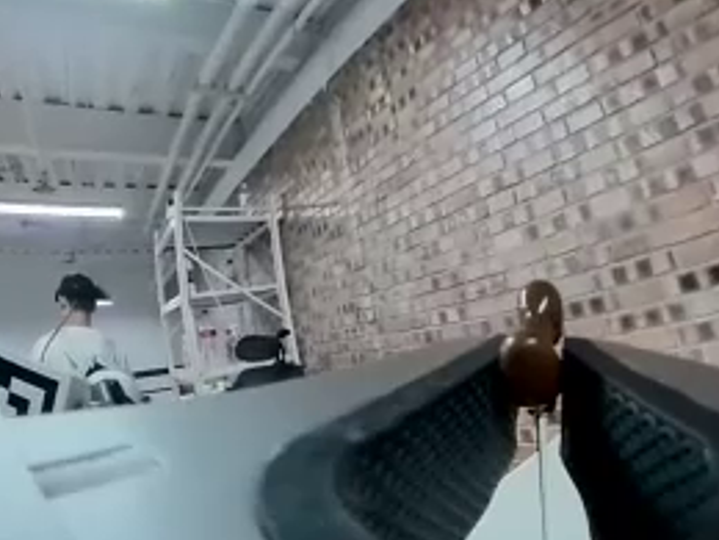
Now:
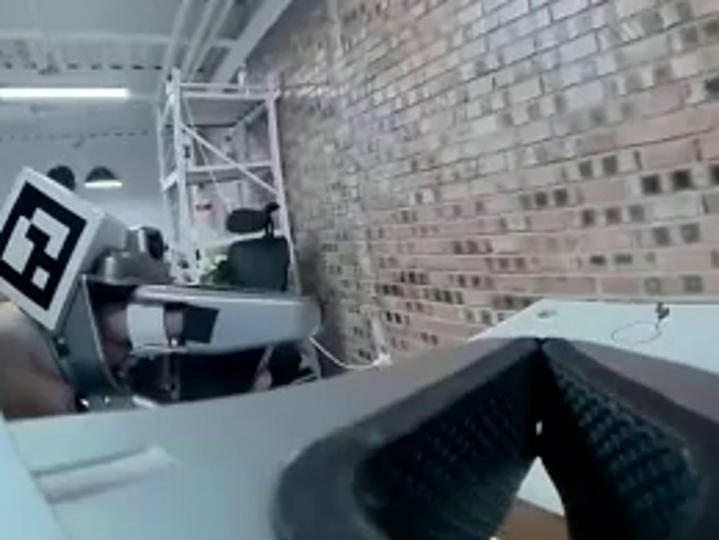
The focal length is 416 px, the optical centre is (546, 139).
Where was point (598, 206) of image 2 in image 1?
[637, 309]
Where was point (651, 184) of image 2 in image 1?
[688, 281]
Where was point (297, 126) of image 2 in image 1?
[302, 246]
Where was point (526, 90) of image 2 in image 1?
[549, 201]
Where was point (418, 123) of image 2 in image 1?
[437, 241]
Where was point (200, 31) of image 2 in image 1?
[197, 152]
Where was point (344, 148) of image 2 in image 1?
[356, 268]
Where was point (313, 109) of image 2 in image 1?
[320, 229]
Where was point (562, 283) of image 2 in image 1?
hidden
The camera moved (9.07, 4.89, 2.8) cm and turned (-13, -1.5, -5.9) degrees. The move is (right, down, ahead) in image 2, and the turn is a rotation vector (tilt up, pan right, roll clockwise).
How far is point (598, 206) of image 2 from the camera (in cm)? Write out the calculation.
In image 1: (637, 309)
Lens distortion: too large to triangulate
Depth ≈ 103.8 cm
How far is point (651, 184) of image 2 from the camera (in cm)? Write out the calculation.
In image 1: (688, 281)
Lens distortion: too large to triangulate
Depth ≈ 94.9 cm
